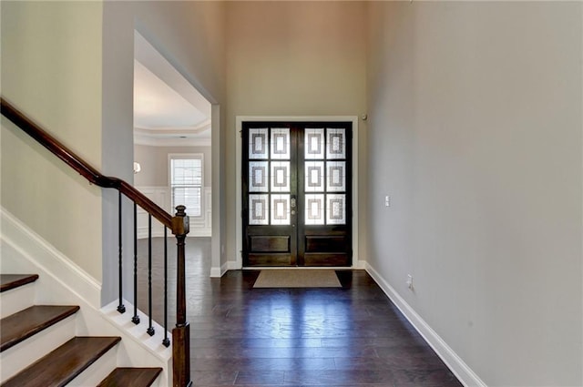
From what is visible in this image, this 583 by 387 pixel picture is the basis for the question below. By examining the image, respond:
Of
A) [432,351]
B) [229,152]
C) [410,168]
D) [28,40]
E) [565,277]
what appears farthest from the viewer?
[229,152]

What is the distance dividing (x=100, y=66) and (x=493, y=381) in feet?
9.62

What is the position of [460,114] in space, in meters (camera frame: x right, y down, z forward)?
(1.13, -0.53, 2.10)

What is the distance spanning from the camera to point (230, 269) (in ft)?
16.2

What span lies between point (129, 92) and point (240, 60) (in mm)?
3148

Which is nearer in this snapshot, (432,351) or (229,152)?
(432,351)

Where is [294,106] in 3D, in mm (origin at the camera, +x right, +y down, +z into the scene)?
(51, -1384, 5023)

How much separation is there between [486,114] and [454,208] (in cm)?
67

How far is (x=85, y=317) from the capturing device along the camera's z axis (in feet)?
6.12

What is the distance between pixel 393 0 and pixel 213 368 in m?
4.06

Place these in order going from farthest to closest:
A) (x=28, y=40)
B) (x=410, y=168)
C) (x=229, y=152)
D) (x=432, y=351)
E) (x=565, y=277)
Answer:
(x=229, y=152), (x=410, y=168), (x=432, y=351), (x=28, y=40), (x=565, y=277)

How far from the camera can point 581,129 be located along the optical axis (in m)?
1.21

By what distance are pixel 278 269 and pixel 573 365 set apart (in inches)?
158

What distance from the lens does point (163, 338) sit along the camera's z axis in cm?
202

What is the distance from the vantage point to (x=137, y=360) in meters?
1.88

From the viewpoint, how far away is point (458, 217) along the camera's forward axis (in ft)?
6.93

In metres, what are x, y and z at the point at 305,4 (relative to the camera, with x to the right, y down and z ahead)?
(0.23, -3.03, 5.02)

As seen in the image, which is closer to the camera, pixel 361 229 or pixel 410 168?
pixel 410 168

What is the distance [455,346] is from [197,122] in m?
7.27

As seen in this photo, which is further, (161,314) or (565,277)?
(161,314)

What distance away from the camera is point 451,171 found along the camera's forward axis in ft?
7.27

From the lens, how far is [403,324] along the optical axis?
2.91 metres

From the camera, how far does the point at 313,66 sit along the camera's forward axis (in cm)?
504
